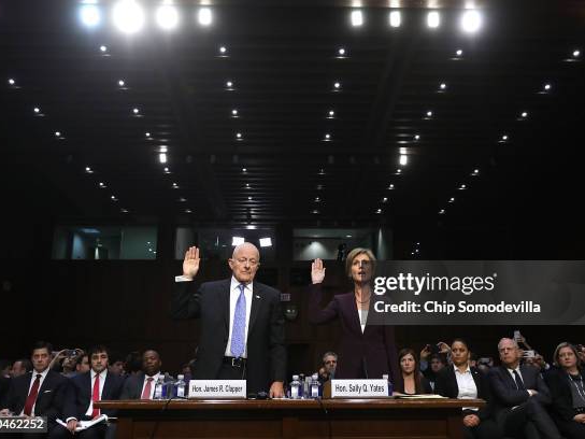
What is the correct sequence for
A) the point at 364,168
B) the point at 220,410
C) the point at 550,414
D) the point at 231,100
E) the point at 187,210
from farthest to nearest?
1. the point at 187,210
2. the point at 364,168
3. the point at 231,100
4. the point at 550,414
5. the point at 220,410

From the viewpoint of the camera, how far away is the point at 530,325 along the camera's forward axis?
1387 centimetres

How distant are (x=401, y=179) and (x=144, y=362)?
25.9ft

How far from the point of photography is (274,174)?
12218mm

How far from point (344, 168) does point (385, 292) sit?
14.8 feet

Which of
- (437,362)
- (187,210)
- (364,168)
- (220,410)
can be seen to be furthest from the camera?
(187,210)

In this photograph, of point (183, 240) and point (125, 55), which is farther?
point (183, 240)

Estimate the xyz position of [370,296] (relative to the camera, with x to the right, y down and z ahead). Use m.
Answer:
(0.42, 0.42, 3.27)

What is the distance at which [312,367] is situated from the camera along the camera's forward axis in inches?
519

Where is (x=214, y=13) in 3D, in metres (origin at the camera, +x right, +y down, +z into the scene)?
(-0.92, -2.44, 7.14)

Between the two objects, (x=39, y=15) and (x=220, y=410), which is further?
(x=39, y=15)

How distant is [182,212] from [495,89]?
7.83 meters

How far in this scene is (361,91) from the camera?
898cm

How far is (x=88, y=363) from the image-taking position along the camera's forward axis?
6.65m

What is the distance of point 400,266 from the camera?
40.2ft

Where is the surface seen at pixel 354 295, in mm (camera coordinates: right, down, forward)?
(339, 416, 3298)

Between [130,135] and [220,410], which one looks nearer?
[220,410]

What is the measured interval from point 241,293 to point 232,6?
4.97m

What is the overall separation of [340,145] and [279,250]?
3876mm

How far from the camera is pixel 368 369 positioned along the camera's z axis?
3.19m

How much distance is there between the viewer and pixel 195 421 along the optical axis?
2242 millimetres

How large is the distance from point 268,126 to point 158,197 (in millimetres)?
4313

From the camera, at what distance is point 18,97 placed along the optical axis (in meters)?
9.27
